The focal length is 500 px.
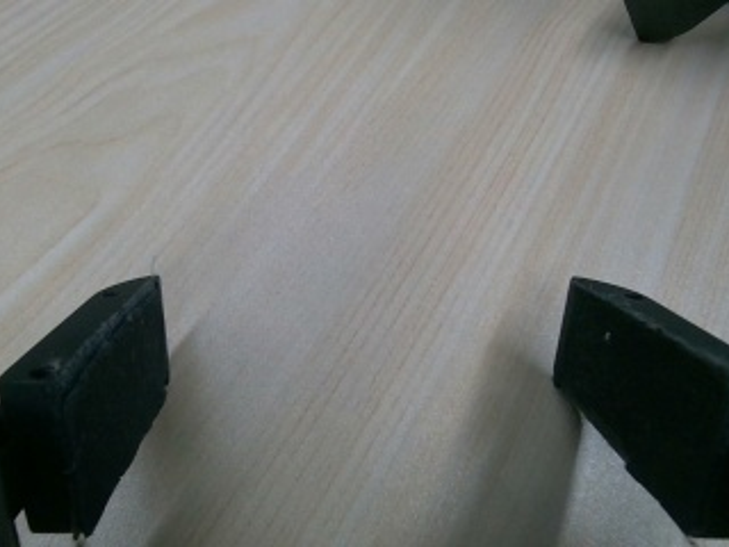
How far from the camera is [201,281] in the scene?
0.361 ft

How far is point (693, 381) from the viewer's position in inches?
2.66

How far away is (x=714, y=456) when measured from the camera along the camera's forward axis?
6.5 cm

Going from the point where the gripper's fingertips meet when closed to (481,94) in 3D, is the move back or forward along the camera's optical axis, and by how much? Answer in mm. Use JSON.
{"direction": "forward", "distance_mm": 31}

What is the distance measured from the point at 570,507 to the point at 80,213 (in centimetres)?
12.5

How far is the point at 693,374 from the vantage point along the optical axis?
6.8 cm

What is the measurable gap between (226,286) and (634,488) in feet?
0.299

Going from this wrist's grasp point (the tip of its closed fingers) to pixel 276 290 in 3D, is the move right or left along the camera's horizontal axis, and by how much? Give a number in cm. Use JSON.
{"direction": "left", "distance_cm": 1.9}

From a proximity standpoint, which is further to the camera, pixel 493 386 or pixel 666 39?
pixel 666 39

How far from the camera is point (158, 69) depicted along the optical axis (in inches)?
5.57

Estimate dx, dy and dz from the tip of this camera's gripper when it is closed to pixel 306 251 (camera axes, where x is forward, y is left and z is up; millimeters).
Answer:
(2, 13, 13)

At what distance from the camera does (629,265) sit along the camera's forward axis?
0.121 metres

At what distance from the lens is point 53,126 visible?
0.128 metres

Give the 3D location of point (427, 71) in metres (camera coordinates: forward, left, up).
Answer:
(0.149, -0.018, 0.060)

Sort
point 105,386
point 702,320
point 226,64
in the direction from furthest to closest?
1. point 226,64
2. point 702,320
3. point 105,386

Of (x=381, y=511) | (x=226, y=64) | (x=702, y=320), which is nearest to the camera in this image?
(x=381, y=511)

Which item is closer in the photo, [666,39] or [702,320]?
[702,320]

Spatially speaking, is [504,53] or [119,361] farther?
[504,53]

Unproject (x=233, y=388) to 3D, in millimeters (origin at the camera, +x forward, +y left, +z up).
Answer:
(99, 27, -24)

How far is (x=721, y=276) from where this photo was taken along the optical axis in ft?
0.400

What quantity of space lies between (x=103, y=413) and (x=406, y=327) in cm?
6.4

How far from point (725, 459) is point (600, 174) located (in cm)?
8.6

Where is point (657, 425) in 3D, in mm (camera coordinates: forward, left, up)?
(73, -41, -21)

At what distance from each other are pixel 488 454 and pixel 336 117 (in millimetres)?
93

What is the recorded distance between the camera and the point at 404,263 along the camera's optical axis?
0.117 m

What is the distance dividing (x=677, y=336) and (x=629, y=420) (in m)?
0.016

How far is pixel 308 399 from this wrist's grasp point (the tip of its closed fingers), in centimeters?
2.5
